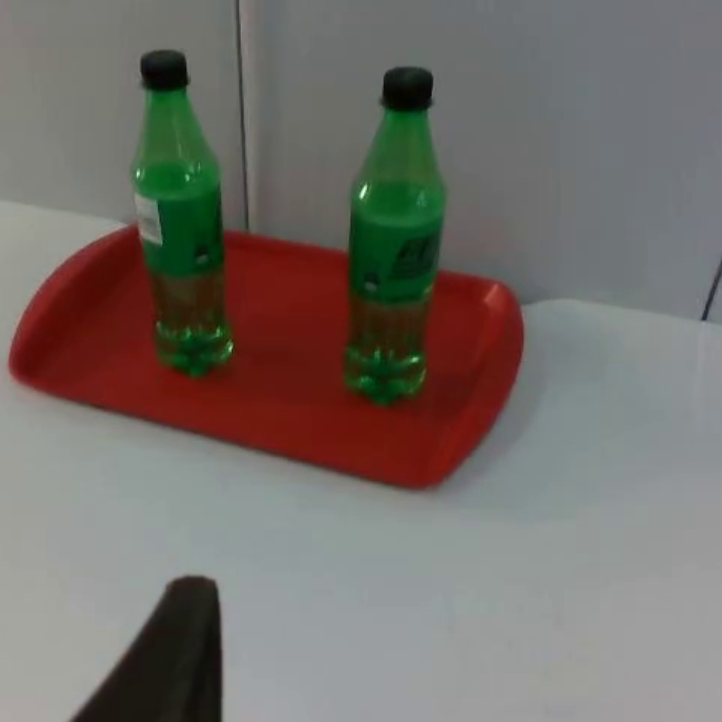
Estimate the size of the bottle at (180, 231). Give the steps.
True size: about 23.6 cm
Opposite edges: (166, 49), (191, 373)
Apparent size = sqrt((191 - 166)^2 + (373 - 49)^2) = 325 px
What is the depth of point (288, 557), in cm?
57.6
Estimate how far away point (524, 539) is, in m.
0.59
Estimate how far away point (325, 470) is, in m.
0.64
